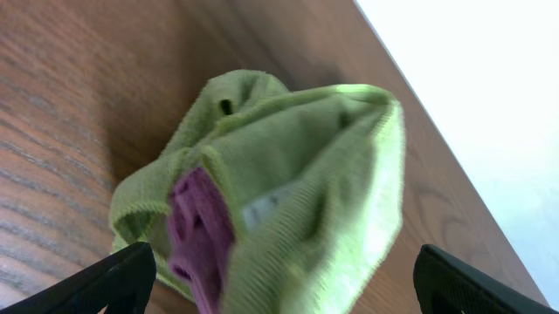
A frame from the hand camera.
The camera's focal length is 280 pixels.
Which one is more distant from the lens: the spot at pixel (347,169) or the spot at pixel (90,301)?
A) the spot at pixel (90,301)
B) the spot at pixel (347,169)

B) the spot at pixel (347,169)

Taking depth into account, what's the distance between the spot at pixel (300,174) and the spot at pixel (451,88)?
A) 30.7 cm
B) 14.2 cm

A) 30.7 cm

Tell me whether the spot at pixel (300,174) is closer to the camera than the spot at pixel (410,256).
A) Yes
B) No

A) Yes

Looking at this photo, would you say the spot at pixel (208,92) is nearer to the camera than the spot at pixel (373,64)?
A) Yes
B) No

A) Yes

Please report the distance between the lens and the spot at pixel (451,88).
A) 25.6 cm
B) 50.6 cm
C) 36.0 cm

C) 36.0 cm

